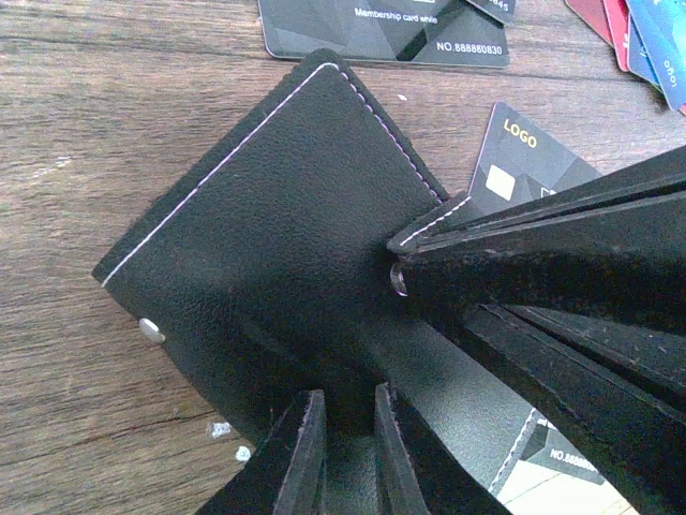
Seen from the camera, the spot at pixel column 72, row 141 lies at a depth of 8.9 cm.
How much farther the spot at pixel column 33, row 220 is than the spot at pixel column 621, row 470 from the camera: 2.3 cm.
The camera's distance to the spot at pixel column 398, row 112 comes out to 12.3 cm.
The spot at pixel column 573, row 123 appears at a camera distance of 15.5 cm.
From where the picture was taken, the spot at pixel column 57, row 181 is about 8.8 cm away.
